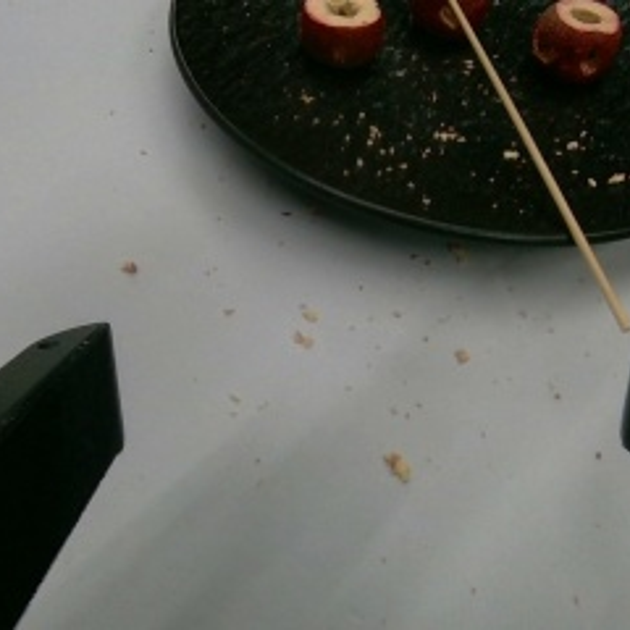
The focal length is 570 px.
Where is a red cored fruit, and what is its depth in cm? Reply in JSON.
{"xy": [329, 43], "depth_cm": 19.3}
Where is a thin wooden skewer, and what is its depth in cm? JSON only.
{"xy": [555, 190], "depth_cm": 15.6}
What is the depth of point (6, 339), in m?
0.15
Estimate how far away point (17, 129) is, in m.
0.19
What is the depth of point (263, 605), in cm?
12.1
